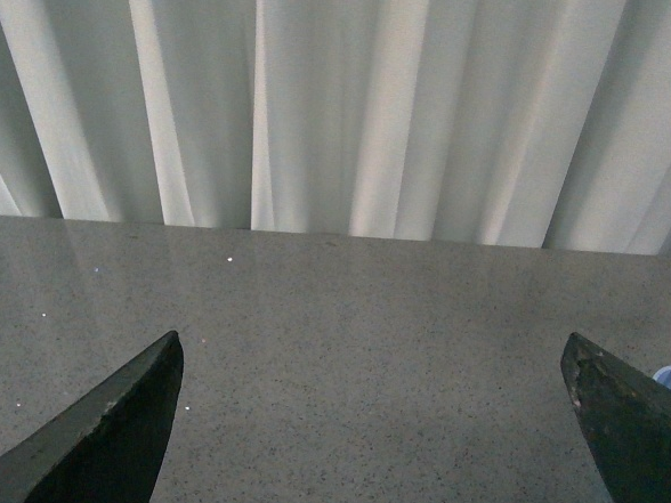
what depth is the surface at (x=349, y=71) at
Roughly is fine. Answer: 59 cm.
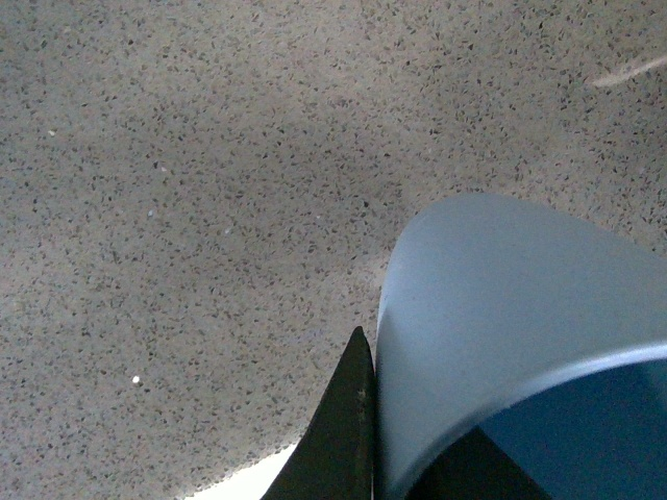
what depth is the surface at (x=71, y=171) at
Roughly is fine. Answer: 22 cm.
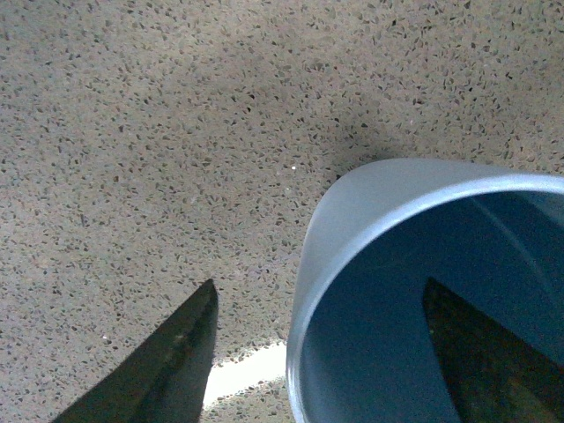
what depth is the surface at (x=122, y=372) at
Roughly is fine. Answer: 6 cm.
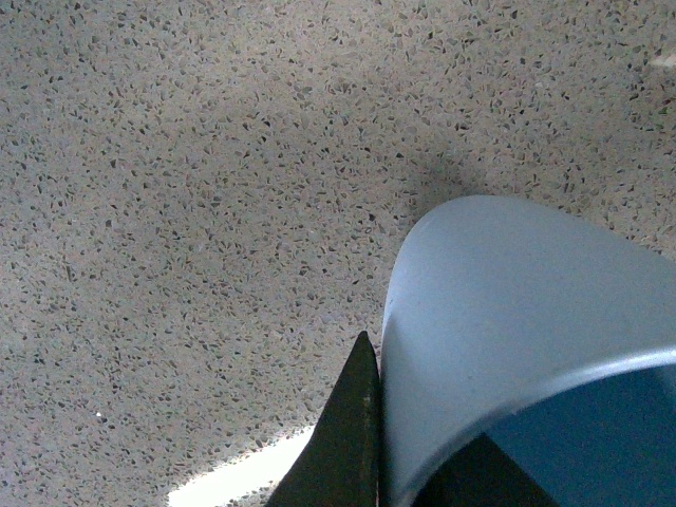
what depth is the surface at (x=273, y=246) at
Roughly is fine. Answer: 18 cm.
